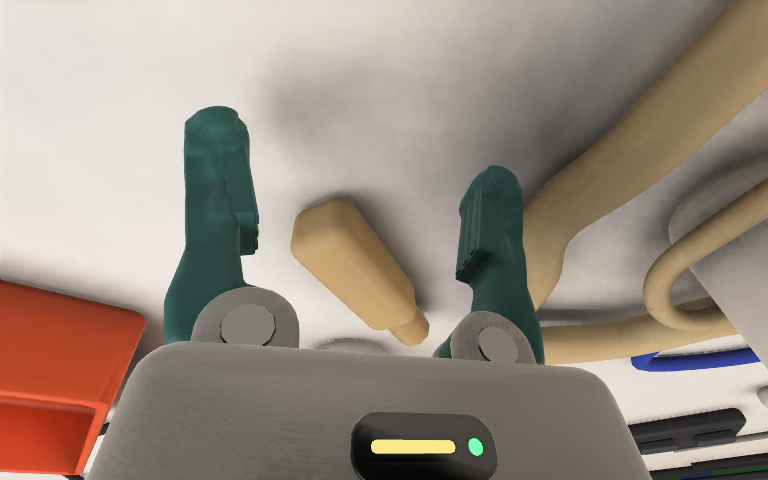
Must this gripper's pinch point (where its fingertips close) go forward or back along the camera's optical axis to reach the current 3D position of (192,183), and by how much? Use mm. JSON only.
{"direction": "back", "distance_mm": 35}

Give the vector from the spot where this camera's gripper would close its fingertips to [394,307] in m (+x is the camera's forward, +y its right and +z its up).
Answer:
(0.073, 0.012, -0.062)

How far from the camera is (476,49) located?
4.91 inches

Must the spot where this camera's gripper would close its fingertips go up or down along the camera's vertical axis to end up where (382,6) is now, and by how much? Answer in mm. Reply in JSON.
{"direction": "up", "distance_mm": 49}

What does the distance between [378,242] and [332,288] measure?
0.107 ft

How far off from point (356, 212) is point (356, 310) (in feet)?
0.19

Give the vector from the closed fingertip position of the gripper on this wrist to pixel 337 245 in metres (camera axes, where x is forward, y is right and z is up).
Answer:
(0.033, -0.014, -0.028)

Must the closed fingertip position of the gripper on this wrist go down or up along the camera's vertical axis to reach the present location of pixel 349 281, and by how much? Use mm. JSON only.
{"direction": "down", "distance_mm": 45}

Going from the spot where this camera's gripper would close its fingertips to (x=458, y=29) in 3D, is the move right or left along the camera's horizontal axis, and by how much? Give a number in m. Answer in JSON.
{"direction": "right", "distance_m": 0.031}

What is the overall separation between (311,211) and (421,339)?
0.12 meters

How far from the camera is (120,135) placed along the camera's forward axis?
0.468 ft

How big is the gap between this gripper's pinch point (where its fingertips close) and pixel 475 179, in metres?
0.04

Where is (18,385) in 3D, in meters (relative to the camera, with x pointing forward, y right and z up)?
(0.182, -0.186, -0.074)

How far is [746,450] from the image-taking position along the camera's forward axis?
73.4 centimetres

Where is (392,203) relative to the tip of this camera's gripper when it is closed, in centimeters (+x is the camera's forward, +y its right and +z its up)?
(5.7, 1.0, -0.7)

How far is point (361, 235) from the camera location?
16.4 centimetres

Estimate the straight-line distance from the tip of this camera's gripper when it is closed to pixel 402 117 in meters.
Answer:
0.04

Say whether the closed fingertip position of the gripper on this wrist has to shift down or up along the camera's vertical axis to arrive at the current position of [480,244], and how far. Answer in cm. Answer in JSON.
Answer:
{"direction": "down", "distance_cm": 2.6}

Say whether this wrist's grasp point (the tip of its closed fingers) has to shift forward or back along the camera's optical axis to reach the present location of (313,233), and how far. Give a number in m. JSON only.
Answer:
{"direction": "forward", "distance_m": 0.036}

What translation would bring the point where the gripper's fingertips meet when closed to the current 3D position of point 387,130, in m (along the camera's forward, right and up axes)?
(0.026, 0.008, 0.020)
